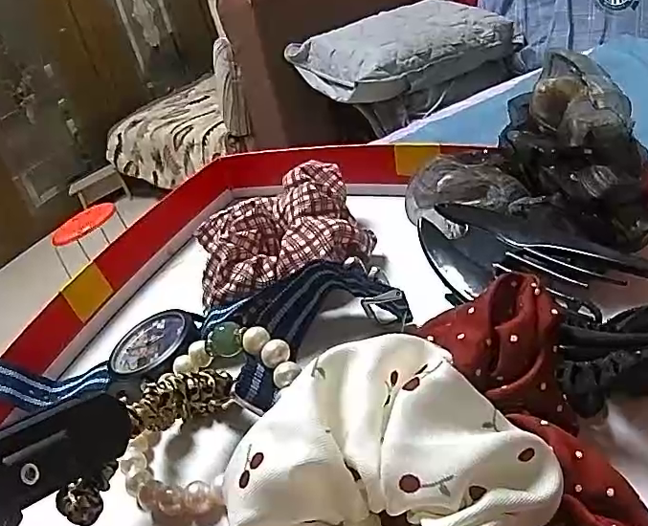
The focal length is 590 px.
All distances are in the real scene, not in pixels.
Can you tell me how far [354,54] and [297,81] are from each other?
24.1cm

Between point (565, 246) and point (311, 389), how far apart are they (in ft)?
0.33

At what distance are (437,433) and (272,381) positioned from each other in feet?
0.29

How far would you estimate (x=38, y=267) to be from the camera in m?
2.76

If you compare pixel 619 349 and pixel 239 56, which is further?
pixel 239 56

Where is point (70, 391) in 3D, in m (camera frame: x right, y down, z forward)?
(-0.106, 0.047, 0.224)

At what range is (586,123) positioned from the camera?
0.19m

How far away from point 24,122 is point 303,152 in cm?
321.9

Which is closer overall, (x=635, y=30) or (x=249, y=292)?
(x=249, y=292)

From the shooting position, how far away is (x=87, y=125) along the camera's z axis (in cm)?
321.2

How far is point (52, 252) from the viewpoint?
2.85 metres

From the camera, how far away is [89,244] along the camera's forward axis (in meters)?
2.31

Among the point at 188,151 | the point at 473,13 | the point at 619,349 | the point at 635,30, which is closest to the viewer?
the point at 619,349

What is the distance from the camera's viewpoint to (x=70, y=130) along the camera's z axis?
3145mm

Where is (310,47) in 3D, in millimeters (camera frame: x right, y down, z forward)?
(-53, -631, 1623)

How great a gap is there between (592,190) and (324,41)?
61.15 inches

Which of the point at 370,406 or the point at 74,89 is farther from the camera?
the point at 74,89

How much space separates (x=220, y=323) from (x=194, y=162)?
7.065 ft

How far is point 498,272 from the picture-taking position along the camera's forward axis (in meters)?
0.17

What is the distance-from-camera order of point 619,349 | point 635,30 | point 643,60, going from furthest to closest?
point 635,30
point 643,60
point 619,349

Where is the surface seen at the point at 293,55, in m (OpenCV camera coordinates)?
(-0.100, -0.610, 1.638)

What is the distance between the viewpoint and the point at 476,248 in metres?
0.18

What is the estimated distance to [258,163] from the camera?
13.40 inches
